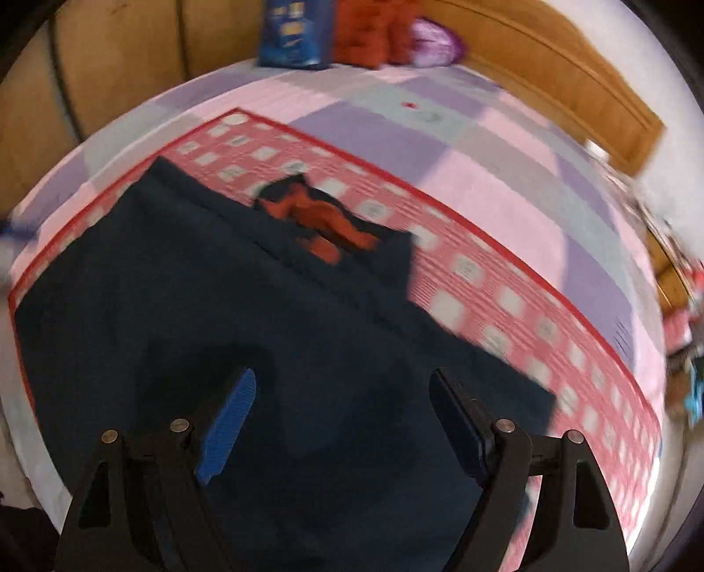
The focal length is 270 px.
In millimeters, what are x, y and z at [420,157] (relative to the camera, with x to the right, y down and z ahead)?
(146, -275, 461)

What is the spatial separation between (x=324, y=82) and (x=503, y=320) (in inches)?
31.58

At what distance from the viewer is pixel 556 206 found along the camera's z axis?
0.476 m

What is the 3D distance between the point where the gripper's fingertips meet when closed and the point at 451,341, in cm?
16.9

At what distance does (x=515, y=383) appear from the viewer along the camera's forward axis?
0.250 metres

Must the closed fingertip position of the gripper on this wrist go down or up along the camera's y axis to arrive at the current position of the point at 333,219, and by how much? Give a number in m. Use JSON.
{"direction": "up", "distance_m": 0.126}

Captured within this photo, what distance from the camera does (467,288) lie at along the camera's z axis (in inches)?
12.91

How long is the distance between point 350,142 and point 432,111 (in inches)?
14.38

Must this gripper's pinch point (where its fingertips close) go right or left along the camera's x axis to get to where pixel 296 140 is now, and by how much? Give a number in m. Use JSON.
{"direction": "left", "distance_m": 0.095}

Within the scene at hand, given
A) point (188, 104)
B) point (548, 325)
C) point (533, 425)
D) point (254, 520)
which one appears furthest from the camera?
point (188, 104)

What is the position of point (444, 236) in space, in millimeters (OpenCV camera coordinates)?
(143, -89, 367)

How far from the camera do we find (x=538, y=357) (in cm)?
28.8

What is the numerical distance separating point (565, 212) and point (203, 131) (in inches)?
34.05

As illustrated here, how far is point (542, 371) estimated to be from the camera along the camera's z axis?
27.9cm

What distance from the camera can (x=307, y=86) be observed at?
1.958 feet

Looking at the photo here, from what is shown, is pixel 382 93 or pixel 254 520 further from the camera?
pixel 382 93

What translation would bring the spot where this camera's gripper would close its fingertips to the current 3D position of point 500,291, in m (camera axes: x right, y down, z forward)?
(0.215, -0.046, 0.204)

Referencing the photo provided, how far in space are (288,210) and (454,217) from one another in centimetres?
25.8

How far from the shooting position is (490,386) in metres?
0.243

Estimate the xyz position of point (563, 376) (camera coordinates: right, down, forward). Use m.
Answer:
(0.309, 0.111, 0.276)

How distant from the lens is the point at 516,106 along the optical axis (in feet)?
2.799

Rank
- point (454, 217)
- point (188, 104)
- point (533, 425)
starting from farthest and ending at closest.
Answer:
1. point (188, 104)
2. point (454, 217)
3. point (533, 425)

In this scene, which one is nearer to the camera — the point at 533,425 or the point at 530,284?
the point at 533,425

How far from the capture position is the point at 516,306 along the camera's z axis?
1.065ft

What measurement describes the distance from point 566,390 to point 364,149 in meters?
0.526

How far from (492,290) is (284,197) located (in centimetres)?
30.0

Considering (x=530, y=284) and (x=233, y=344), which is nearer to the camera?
(x=233, y=344)
